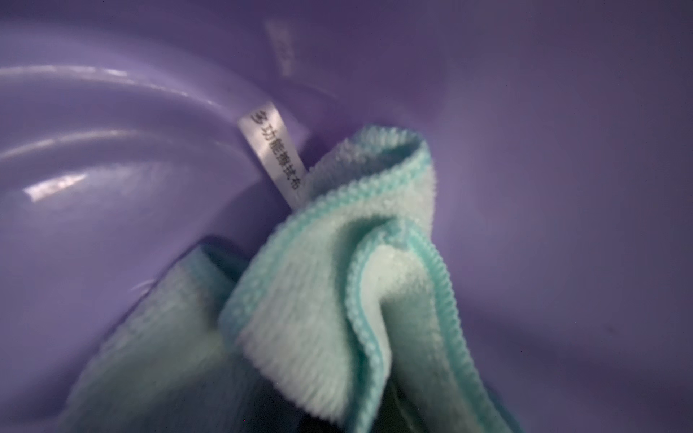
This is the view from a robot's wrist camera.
1. Looking at this photo, what's the depth of the spot at pixel (114, 87) in millimetres? Leave out the unit.
60
2. What distance is there between the spot at pixel (114, 87) and the bunched mint-green cloth at (336, 299) in millimetres? Leave out the unit.
75
3. Estimate the real-world distance between the spot at pixel (200, 108) and the spot at pixel (260, 122). Give it in millimetres. Leave out the unit.
17
